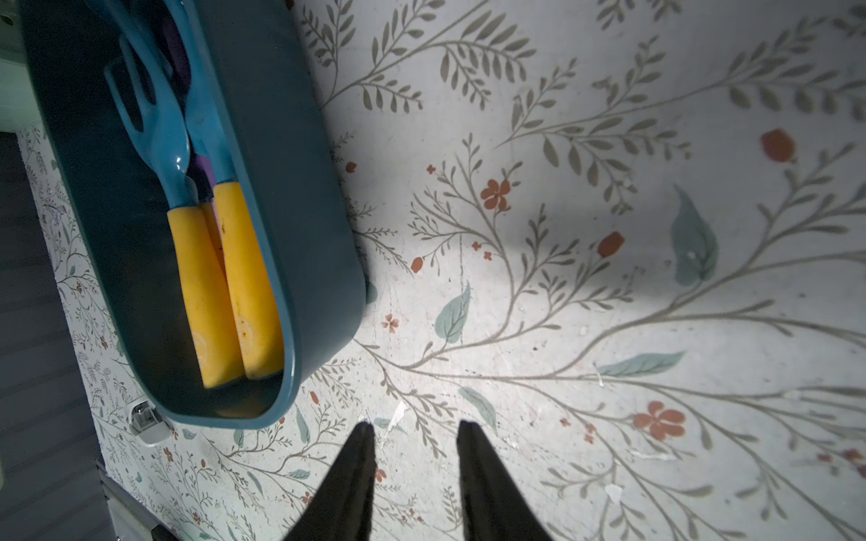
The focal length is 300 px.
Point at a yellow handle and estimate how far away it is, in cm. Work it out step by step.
Pixel: (203, 284)
Endpoints: (186, 207), (225, 383)
Apparent size = sqrt((225 - 186)**2 + (383 - 207)**2) = 180 px
Actual size ~ 10.6 cm
Depth = focal length * actual size / apparent size = 300 * 10.6 / 180 = 17.7 cm
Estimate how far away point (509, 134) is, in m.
0.13
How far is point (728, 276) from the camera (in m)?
0.11
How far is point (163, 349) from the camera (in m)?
0.20
